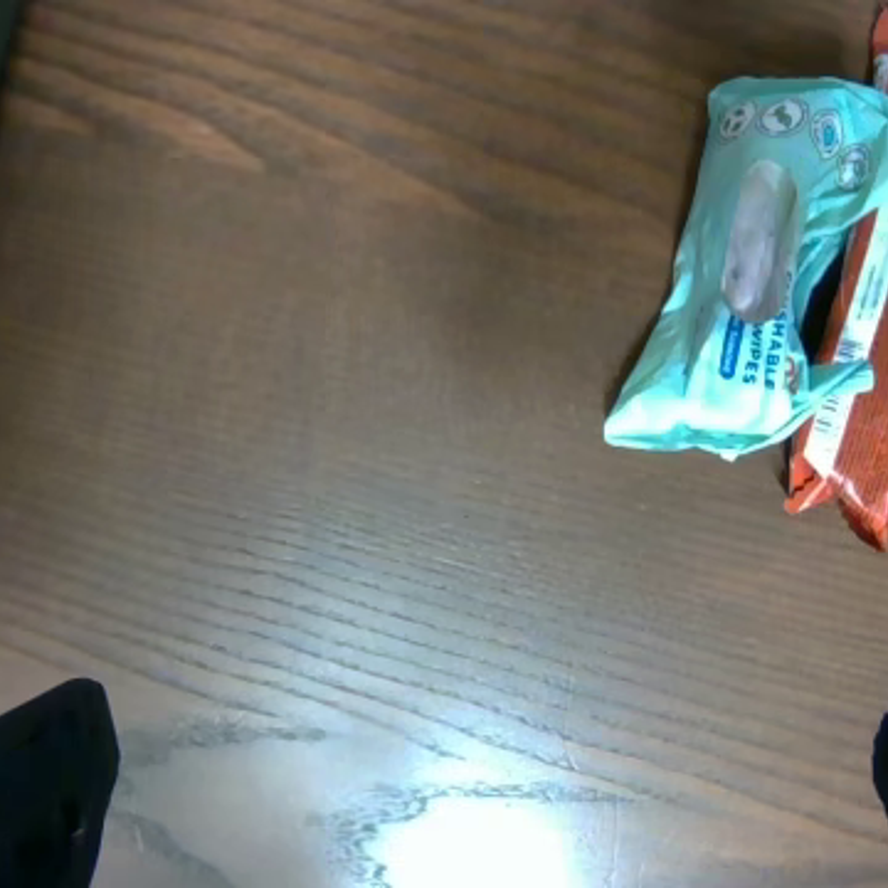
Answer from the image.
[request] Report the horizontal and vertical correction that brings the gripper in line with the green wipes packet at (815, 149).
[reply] 92 mm right, 49 mm up
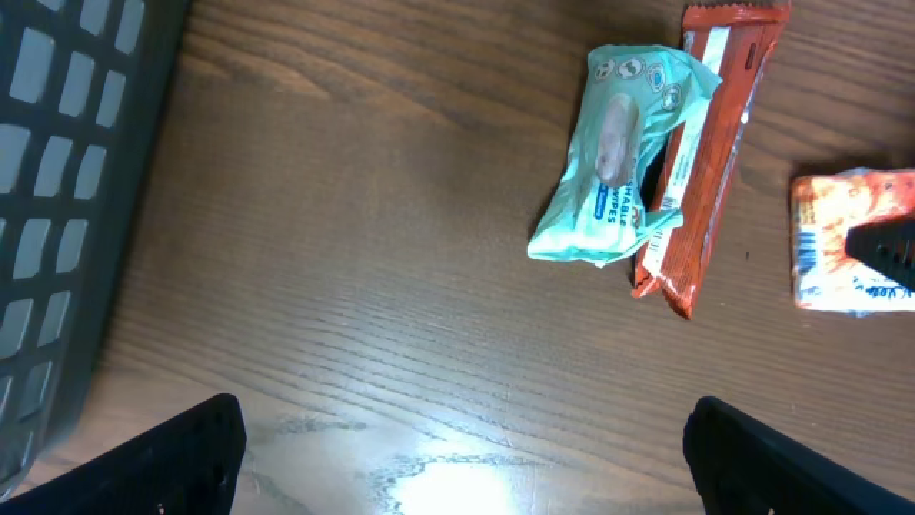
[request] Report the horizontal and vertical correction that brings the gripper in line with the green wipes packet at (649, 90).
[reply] 92 mm right, 47 mm up
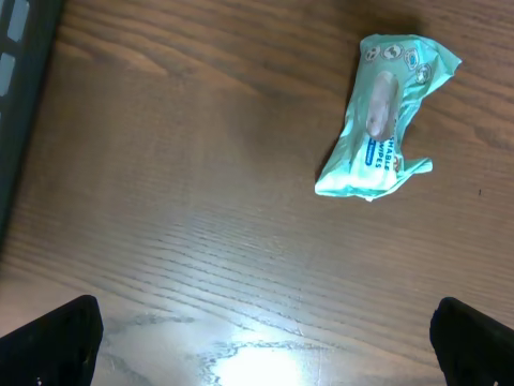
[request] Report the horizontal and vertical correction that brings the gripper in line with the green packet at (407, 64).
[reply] 93 mm right, 49 mm up
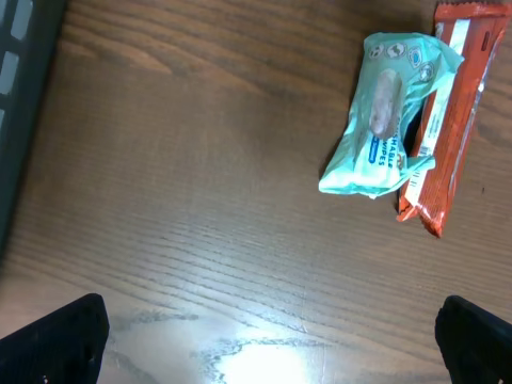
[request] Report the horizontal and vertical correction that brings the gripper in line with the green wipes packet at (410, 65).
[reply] 92 mm right, 48 mm up
